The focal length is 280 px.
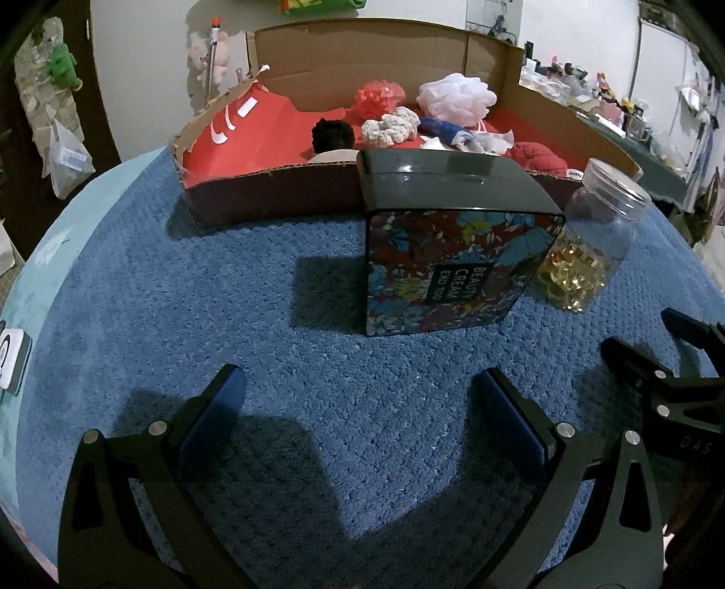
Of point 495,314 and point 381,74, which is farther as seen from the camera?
point 381,74

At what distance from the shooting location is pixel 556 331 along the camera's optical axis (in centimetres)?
11.6

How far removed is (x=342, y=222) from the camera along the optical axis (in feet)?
0.54

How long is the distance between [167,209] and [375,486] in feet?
0.78

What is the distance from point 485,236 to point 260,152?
20.2cm

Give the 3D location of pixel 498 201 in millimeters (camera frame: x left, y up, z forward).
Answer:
(-41, 26, 72)

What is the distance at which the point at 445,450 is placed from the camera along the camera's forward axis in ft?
0.28

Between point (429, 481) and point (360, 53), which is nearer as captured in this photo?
point (429, 481)

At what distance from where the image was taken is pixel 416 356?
0.364 feet

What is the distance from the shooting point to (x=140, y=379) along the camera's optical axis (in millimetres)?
95

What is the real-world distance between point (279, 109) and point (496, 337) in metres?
0.32

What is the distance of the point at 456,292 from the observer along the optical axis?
9.8cm

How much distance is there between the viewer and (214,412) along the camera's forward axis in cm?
7.6

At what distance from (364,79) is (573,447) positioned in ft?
1.32

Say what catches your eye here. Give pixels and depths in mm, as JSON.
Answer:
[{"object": "blue blanket", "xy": [181, 290], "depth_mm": 130}, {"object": "floral tin", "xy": [453, 267], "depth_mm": 88}]

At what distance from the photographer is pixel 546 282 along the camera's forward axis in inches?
5.23

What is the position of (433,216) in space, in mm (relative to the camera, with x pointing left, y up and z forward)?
(-19, 19, 71)

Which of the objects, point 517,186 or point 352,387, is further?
point 352,387
